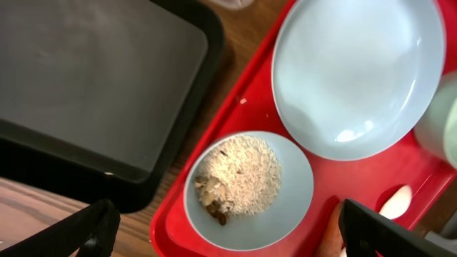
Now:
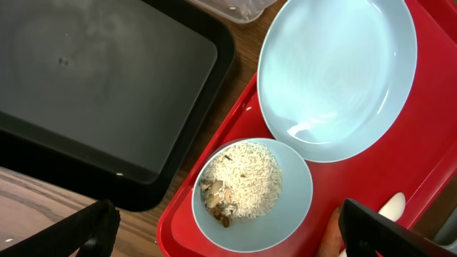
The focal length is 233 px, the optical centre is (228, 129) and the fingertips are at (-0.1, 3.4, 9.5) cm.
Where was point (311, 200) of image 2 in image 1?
[311, 198]
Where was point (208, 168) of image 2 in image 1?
[202, 164]
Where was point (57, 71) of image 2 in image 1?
[37, 66]
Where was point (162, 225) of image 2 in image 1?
[155, 225]
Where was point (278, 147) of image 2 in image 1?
[278, 141]
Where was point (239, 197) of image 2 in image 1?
[235, 194]
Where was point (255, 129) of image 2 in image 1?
[252, 122]
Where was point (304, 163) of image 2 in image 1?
[304, 158]
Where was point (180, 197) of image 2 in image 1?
[174, 195]
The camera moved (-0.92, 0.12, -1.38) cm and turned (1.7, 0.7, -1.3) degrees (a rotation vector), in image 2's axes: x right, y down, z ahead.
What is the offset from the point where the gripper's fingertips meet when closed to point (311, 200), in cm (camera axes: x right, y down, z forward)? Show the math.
In image 1: (311, 198)
Lens distortion: small
Without the rotation = (311, 198) rotated by (-1.7, -0.7, 1.3) degrees = (307, 207)
Disparity in y = 207 - 200 = 7 px, too small to triangulate
Estimated depth ≈ 23.3 cm
Right of the camera = (x - centre x) · depth / focal length = (311 - 228) · 23.3 / 233 = 8.3 cm
Down from the camera = (y - centre y) · depth / focal length = (200 - 129) · 23.3 / 233 = 7.1 cm
From the fingertips = (right, down, depth) - fingertips = (8.3, 7.1, 23.3) - (-0.1, 3.4, 9.5) = (8.4, 3.7, 13.8) cm
Would the fingertips close on that exact spot? no
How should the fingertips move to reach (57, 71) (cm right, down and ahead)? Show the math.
In image 1: (37, 66)
Lens distortion: small
Without the rotation = (37, 66) rotated by (-1.7, -0.7, 1.3) degrees = (35, 68)
Disparity in x = 35 - 57 = -22 px
Pixels from centre = 35 - 228 = -193 px
Depth = (focal length · move right - pixels from centre · move ahead) / disparity = (233 · (-0.92) - (-193) · (-1.38)) / (-22) = (-214.36 - 266.34) / (-22) = -480.7 / (-22) = 21.8 cm
Right of the camera ≈ -16.2 cm
Down from the camera ≈ -5.6 cm
From the fingertips = (right, down, depth) - fingertips = (-16.2, -5.6, 21.8) - (-0.1, 3.4, 9.5) = (-16.1, -9.0, 12.3) cm
Would the fingertips close on that exact spot? no
